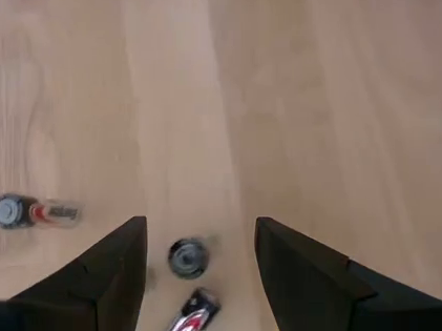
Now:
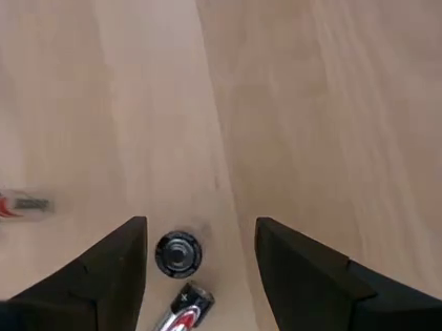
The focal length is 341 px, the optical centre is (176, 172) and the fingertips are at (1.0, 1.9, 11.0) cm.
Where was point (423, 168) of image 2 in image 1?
[418, 188]
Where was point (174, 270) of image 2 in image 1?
[183, 273]
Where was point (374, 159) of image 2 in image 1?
[371, 179]
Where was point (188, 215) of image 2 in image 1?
[201, 226]
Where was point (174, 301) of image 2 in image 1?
[184, 305]
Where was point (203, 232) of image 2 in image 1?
[211, 240]
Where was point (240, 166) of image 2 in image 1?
[248, 182]
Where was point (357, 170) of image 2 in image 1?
[355, 188]
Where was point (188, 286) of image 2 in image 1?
[197, 291]
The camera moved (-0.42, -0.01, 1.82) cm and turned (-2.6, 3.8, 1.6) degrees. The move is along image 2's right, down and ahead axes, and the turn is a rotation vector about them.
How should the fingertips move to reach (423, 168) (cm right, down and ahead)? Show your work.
Match in image 1: (418, 188)
Lens distortion: small
With the camera's turn undone = (418, 188) rotated by (2.6, -3.8, -1.6) degrees = (385, 166)
Disparity in x = 385 - 423 = -38 px
Pixels from centre = 385 - 176 = 209 px
Depth = (focal length · move right - pixels from centre · move ahead) / disparity = (341 · (-0.42) - 209 · 1.82) / (-38) = (-143.22 - 380.38) / (-38) = -523.6 / (-38) = 13.8 cm
Right of the camera = (x - centre x) · depth / focal length = (423 - 176) · 13.8 / 341 = 10.0 cm
Down from the camera = (y - centre y) · depth / focal length = (168 - 172) · 13.8 / 341 = -0.2 cm
From the fingertips = (right, down, depth) - fingertips = (10.0, -0.2, 13.8) - (1.0, 1.9, 11.0) = (9.0, -2.1, 2.8) cm
Between the fingers? no
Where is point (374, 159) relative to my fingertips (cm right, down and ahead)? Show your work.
Match in image 1: (371, 179)
Lens distortion: small
With the camera's turn undone = (371, 179) rotated by (2.6, -3.8, -1.6) degrees = (342, 159)
Disparity in x = 342 - 374 = -32 px
Pixels from centre = 342 - 176 = 166 px
Depth = (focal length · move right - pixels from centre · move ahead) / disparity = (341 · (-0.42) - 166 · 1.82) / (-32) = (-143.22 - 302.12) / (-32) = -445.34 / (-32) = 13.9 cm
Right of the camera = (x - centre x) · depth / focal length = (374 - 176) · 13.9 / 341 = 8.1 cm
Down from the camera = (y - centre y) · depth / focal length = (159 - 172) · 13.9 / 341 = -0.5 cm
From the fingertips = (right, down, depth) - fingertips = (8.1, -0.5, 13.9) - (1.0, 1.9, 11.0) = (7.1, -2.4, 2.9) cm
Between the fingers? no
